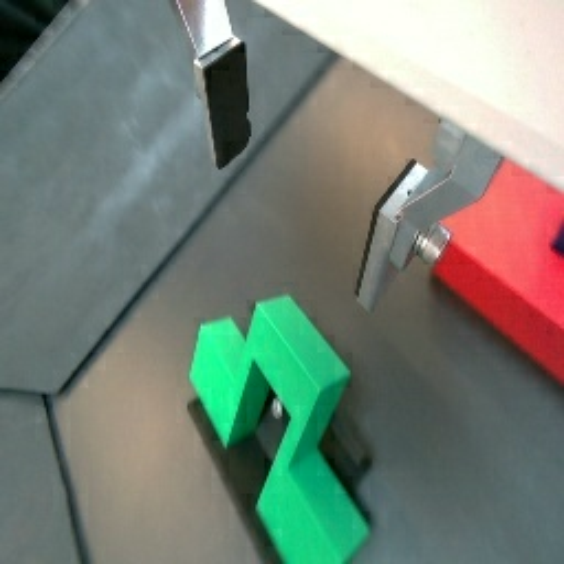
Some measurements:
Find the distance between the spot at pixel (320, 346) and the camera. [cm] 21.9 cm
Please compute the straight-line distance between the spot at pixel (142, 454) and the spot at pixel (538, 307). [cm] 33.0 cm
Which has the larger depth value, the spot at pixel (382, 164) or the spot at pixel (538, 307)? the spot at pixel (382, 164)
Would you say the spot at pixel (142, 454) or the spot at pixel (183, 278) is farther from the camera? the spot at pixel (183, 278)
What distance is the spot at pixel (421, 485) from the camera at in cm? 24.0 cm
How far off is the spot at pixel (47, 84) from whoever took this picture in cm? 35.9 cm
How far is the spot at pixel (382, 164) to the spot at pixel (421, 485) in cm? 22.0 cm
